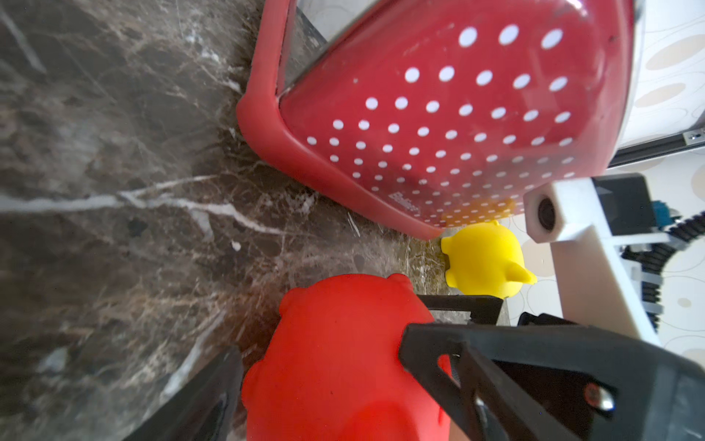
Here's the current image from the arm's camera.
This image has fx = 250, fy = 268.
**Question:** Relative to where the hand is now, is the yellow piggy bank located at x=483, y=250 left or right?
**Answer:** Right

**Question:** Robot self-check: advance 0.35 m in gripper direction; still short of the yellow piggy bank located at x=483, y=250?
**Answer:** No

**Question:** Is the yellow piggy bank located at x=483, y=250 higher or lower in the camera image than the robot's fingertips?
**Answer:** Higher

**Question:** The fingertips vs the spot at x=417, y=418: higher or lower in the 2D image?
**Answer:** Higher

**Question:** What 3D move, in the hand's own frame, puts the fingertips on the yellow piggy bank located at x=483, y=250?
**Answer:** Right 0.193 m; down 0.108 m; forward 0.235 m

